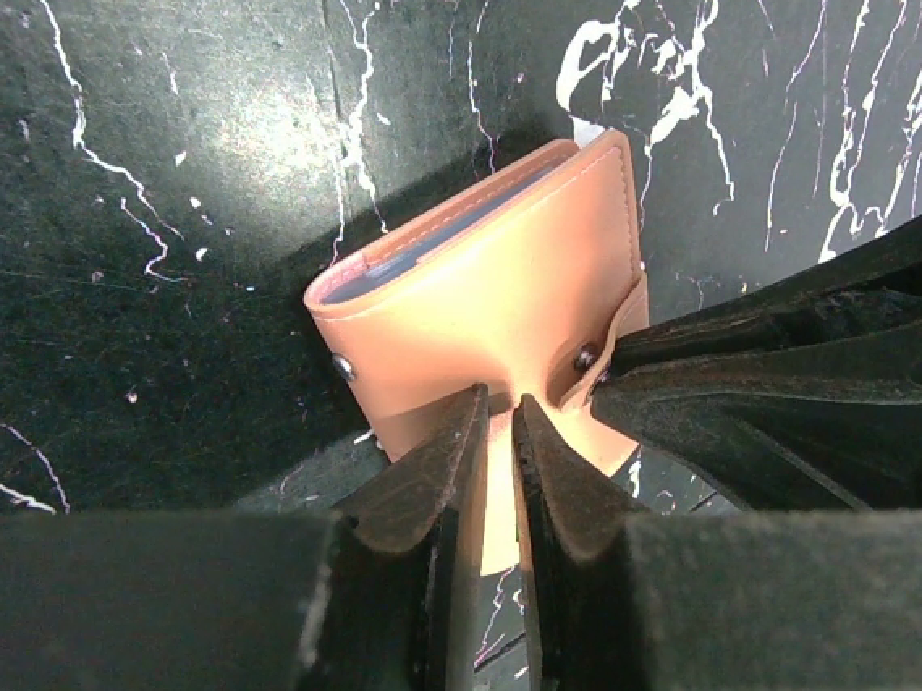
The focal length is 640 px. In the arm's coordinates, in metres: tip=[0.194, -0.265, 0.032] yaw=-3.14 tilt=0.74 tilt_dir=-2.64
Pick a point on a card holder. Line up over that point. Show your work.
Card holder: at (515, 285)
Going straight down, the gripper lands at: (456, 369)
Offset right in the image ≈ 0.005 m
Offset up in the image ≈ 0.030 m
Image right, in the arm's axes = (cos(yaw), sin(yaw)) = (cos(-3.14), sin(-3.14)) = (-1.000, -0.002)
Image up, in the arm's axes = (-sin(yaw), cos(yaw)) = (0.002, -1.000)
Move = offset right · image right + offset up · image up = 0.005 · (-1.000, -0.002) + 0.030 · (0.002, -1.000) = (-0.005, -0.030) m
Target = tip + move = (0.194, -0.265) + (-0.005, -0.030) = (0.189, -0.295) m
Distance to move = √((-0.005)² + (-0.030)²) = 0.030 m
Lined up before the move (within 0.02 m)? 0.030 ≥ 0.02, so no
